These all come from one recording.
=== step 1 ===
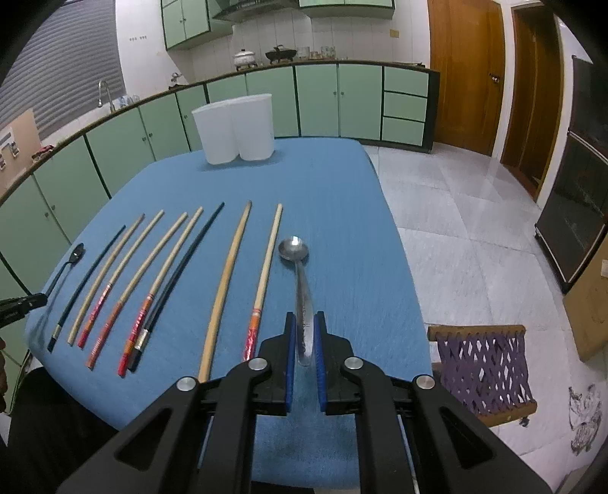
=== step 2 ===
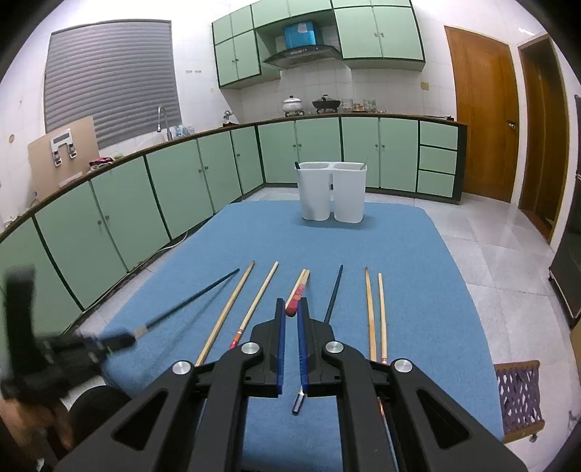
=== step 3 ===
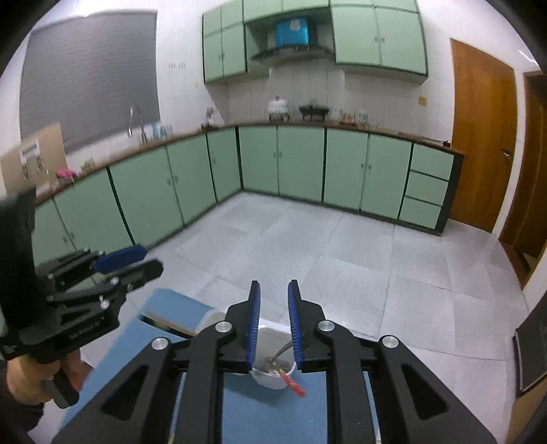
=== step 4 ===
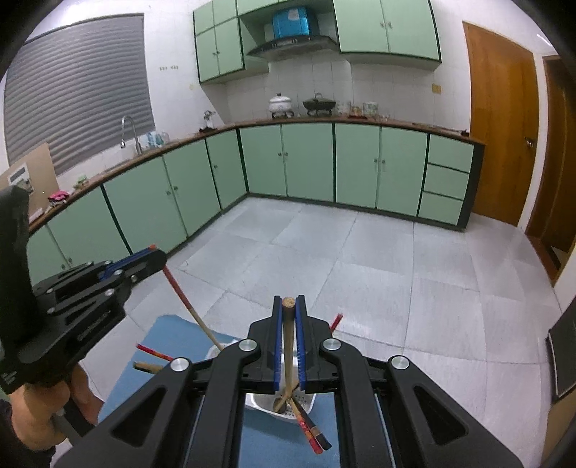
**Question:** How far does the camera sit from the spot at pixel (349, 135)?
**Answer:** 150.3 cm

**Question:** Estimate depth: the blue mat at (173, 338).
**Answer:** 41.8 cm

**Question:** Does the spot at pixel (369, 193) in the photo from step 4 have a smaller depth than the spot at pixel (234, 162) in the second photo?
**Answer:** yes

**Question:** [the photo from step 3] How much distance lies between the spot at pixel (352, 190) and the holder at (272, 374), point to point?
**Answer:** 176.0 cm

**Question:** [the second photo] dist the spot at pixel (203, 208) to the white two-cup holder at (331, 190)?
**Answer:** 156.7 cm

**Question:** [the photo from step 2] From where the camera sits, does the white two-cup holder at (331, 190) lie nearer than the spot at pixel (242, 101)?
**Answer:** yes

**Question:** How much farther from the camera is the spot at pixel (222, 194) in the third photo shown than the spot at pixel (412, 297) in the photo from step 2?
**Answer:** 179.5 cm

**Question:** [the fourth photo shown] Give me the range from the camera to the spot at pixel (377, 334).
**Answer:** 90.8 cm

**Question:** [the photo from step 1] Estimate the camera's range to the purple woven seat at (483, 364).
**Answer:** 33.8 cm

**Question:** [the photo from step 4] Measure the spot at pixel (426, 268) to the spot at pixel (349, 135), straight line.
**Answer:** 110.5 cm

